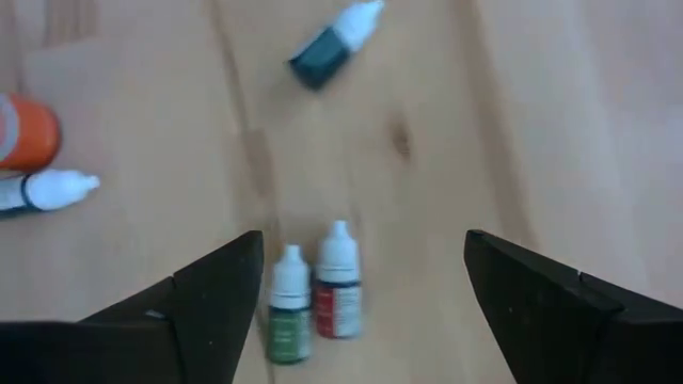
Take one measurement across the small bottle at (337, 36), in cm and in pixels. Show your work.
True size: about 1.6 cm
Endpoints: (327, 26), (354, 53)
Size in the image = sqrt((354 - 327)^2 + (53 - 26)^2) = 38 px
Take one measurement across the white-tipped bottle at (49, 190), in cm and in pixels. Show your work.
True size: about 1.8 cm
Endpoints: (47, 169), (51, 209)
Size in the image = sqrt((51 - 47)^2 + (209 - 169)^2) = 40 px
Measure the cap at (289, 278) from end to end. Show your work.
True size: about 2.7 cm
Endpoints: (289, 244), (289, 308)
Size in the image = 308 - 244 = 64 px
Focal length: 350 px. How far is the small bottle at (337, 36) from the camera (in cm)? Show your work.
Distance = focal length * true size / size in the image = 350 * 1.6 / 38 = 14.7 cm
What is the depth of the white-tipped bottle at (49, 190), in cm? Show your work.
Distance = focal length * true size / size in the image = 350 * 1.8 / 40 = 15.8 cm
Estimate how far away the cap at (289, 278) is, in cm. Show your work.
Distance = focal length * true size / size in the image = 350 * 2.7 / 64 = 14.8 cm
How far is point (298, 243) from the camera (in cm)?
16.1
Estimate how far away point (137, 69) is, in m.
0.17
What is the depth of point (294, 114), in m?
0.16
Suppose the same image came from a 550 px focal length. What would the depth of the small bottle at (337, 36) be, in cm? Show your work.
Distance = focal length * true size / size in the image = 550 * 1.6 / 38 = 23.2 cm
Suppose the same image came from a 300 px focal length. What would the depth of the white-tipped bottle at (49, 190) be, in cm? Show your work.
Distance = focal length * true size / size in the image = 300 * 1.8 / 40 = 13.5 cm
